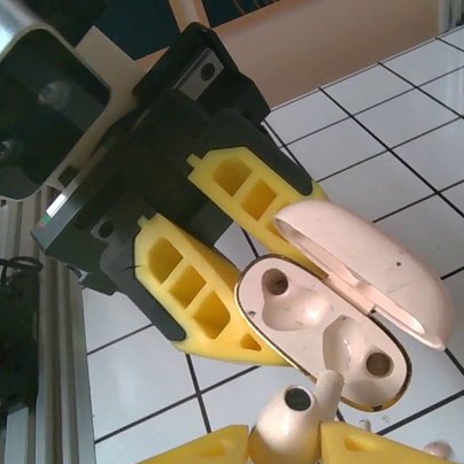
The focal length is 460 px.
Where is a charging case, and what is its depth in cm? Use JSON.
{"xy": [314, 316], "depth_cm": 12.2}
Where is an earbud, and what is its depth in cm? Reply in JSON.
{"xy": [286, 433], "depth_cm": 8.4}
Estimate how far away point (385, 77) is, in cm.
65.5
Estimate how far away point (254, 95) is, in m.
0.175
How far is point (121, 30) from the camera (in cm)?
61.4
